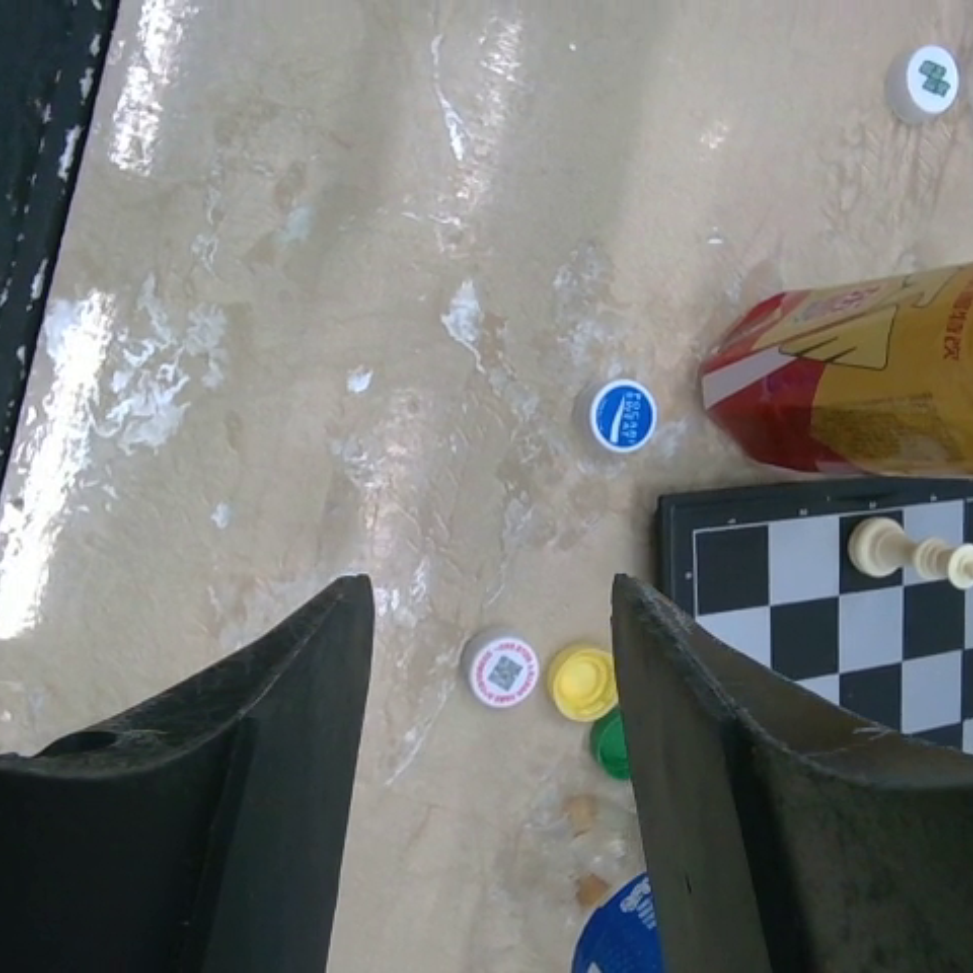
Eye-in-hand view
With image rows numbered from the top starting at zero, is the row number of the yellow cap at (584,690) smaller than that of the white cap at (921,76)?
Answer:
No
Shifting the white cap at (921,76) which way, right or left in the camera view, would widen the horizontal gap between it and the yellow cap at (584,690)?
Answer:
Right
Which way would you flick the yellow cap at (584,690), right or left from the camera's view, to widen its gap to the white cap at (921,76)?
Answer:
Left
